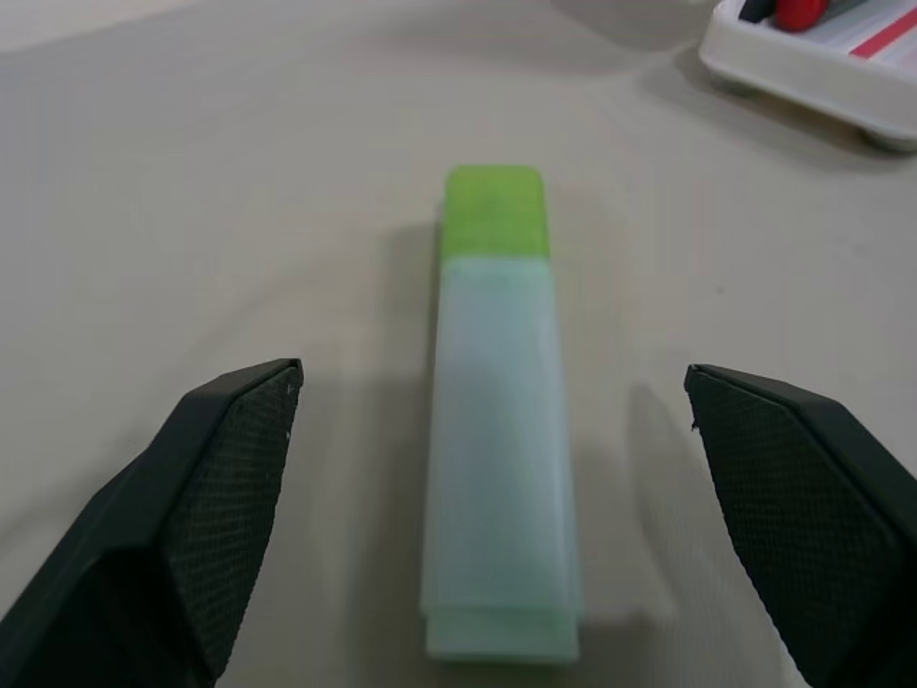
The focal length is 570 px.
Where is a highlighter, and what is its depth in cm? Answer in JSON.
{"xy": [500, 446], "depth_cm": 9.3}
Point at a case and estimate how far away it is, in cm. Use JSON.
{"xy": [817, 65], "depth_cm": 16.7}
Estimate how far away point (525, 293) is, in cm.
11.1
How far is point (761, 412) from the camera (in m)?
0.077
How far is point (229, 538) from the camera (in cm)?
7.0
